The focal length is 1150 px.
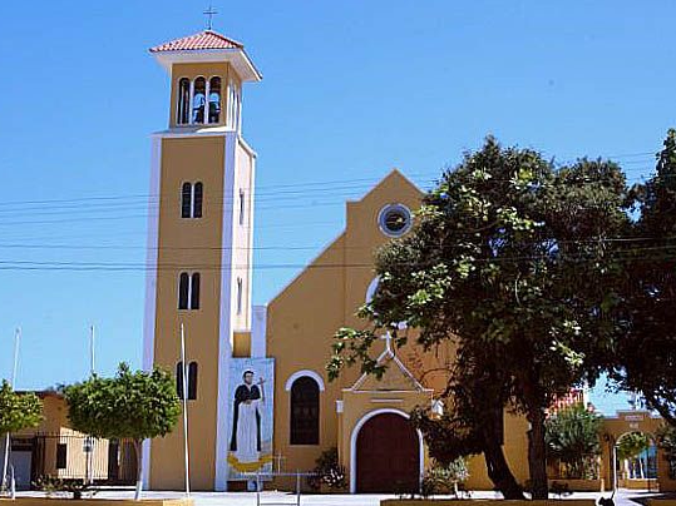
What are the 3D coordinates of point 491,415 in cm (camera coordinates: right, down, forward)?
(413, 439, 3098)

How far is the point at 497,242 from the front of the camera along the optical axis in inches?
1147

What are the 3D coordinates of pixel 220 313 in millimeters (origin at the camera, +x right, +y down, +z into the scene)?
(-4944, 2552, 48403)

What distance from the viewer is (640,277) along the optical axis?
28.5 m

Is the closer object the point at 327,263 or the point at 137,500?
the point at 137,500

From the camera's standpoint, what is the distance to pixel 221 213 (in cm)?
4899

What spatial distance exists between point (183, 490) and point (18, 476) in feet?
32.7

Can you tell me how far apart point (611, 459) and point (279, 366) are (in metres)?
15.1

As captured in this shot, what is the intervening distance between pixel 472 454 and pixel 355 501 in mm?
9138

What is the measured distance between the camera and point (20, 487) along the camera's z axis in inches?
2042

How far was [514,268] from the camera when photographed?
2810 cm

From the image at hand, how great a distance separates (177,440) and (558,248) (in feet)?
79.9

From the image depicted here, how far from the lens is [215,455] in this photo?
47.6m

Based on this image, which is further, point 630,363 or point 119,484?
point 119,484

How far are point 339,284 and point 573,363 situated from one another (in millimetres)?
22373

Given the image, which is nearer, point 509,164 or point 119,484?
point 509,164

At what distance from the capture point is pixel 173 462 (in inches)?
1882

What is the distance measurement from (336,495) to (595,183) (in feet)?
65.0

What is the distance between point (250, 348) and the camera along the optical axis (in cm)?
4909

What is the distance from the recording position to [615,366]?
97.8 ft

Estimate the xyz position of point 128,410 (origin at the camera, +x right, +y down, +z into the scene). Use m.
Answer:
(-5.43, 4.08, 30.01)
